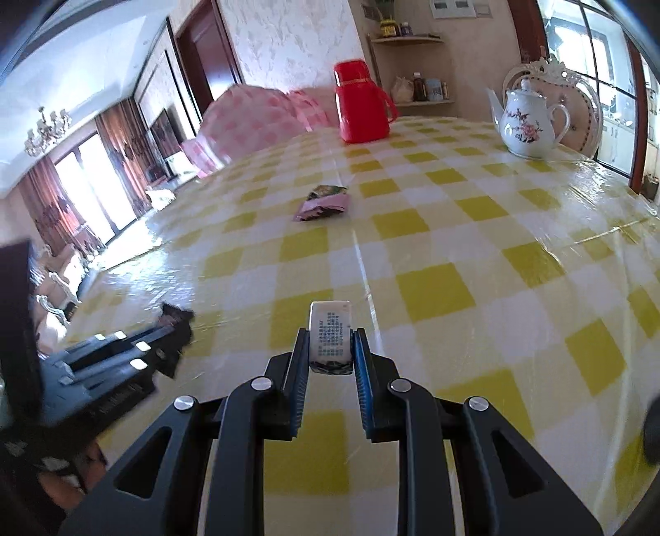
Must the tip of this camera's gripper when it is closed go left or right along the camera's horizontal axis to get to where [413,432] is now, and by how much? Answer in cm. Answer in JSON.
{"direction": "right", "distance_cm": 2.0}

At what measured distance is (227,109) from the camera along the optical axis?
1.042m

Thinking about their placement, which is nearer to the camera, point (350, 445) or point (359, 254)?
point (350, 445)

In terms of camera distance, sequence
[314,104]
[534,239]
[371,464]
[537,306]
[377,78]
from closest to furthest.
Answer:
[371,464], [537,306], [534,239], [377,78], [314,104]

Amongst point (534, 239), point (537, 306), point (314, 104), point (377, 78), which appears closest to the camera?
point (537, 306)

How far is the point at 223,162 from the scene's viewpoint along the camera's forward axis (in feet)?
3.621

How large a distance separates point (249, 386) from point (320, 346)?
4.9 cm

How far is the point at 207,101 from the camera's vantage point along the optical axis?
1888 mm

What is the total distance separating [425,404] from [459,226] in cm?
24.3

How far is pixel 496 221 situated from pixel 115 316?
1.785ft

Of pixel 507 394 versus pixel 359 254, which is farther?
pixel 359 254

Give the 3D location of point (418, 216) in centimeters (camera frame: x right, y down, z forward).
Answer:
(10.4, -6.9, 28.8)

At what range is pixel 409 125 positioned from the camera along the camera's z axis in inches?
26.90

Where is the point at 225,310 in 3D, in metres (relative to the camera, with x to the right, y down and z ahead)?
(-0.108, 0.037, 0.241)

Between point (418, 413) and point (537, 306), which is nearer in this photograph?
point (418, 413)

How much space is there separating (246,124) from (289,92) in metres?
0.376

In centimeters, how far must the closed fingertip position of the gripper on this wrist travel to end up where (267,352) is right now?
8.6

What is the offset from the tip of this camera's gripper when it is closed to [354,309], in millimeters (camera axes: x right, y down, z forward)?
(18, -7, 77)

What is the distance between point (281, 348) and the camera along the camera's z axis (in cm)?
19.3

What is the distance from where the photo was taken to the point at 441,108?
1038 mm

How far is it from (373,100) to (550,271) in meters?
0.581

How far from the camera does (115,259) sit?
478 millimetres

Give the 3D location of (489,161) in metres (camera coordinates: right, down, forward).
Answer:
(0.303, -0.217, 0.382)

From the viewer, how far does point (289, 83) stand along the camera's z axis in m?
1.216

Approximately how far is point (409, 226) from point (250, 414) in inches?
10.29

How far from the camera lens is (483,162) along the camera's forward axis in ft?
1.247

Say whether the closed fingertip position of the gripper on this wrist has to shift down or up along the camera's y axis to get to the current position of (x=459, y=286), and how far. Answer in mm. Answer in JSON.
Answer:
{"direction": "up", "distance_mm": 26}
